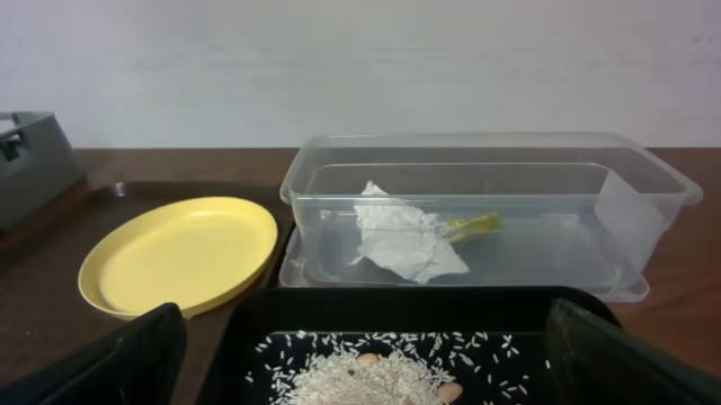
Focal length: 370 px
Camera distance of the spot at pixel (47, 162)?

51.0 centimetres

